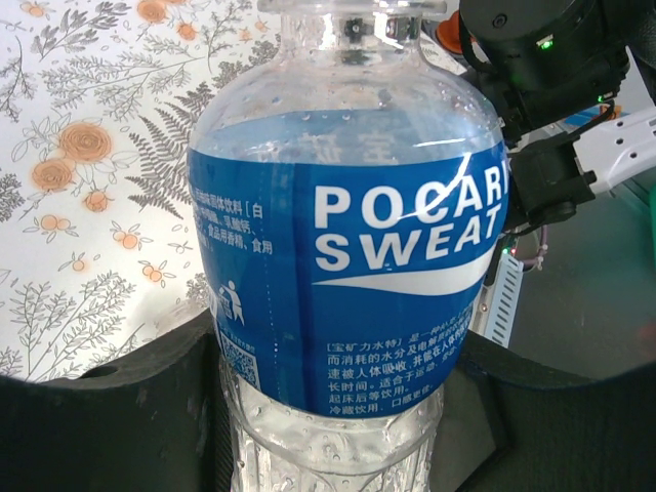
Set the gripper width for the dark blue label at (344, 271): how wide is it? 53mm
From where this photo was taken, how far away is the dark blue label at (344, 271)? 64mm
